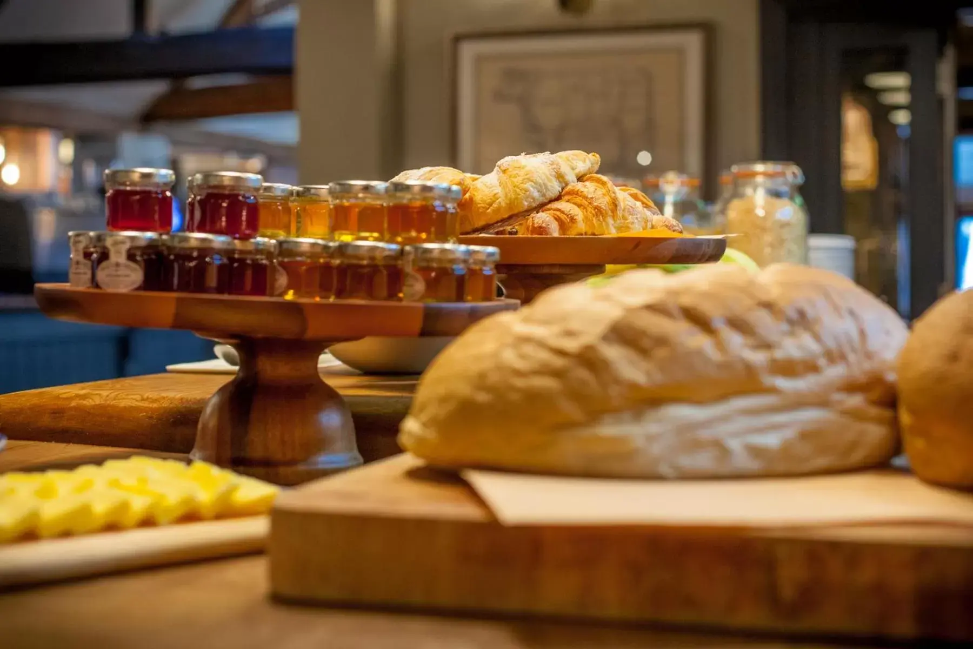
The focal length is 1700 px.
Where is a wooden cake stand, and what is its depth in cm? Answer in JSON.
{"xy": [272, 366], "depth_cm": 102.3}
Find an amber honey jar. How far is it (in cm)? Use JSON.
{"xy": [421, 212], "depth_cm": 109.8}
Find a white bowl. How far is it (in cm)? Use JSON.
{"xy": [390, 353], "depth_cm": 128.4}
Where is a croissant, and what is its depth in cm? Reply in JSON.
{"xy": [588, 212], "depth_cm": 133.4}
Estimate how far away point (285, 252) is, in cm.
103.3
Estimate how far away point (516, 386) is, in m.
0.840
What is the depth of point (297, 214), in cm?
119.8
